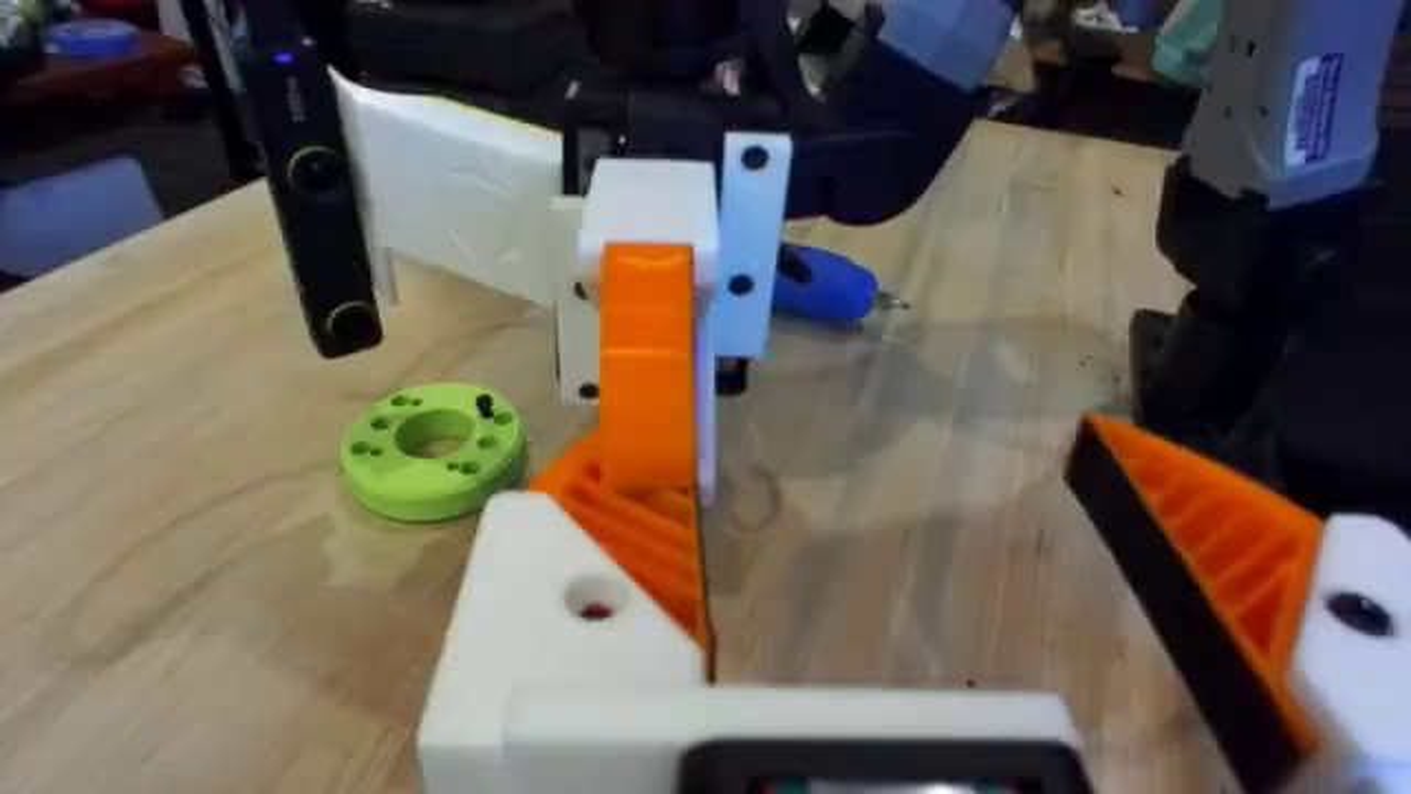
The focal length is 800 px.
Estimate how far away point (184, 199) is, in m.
2.397
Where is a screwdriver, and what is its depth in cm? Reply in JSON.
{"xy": [827, 281], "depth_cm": 51.3}
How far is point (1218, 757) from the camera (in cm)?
30.7
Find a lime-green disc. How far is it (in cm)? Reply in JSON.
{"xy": [433, 448], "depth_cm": 42.2}
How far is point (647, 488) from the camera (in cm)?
16.2
